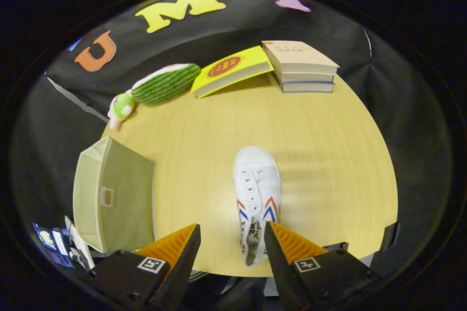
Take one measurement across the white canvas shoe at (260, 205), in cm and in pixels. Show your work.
Real size ≈ 7.1 cm
Edge pixels: (237, 208), (280, 203)
Apparent size = √((280 − 237)² + (208 − 203)²) = 43 px
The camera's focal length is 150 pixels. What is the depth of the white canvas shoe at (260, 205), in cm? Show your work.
Distance = focal length × real size / apparent size = 150 × 7.1 / 43 = 24.8 cm
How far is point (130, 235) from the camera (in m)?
0.235
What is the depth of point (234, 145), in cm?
33.8
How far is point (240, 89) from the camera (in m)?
0.423
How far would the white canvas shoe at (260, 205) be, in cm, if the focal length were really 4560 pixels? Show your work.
Distance = focal length × real size / apparent size = 4560 × 7.1 / 43 = 752.9 cm
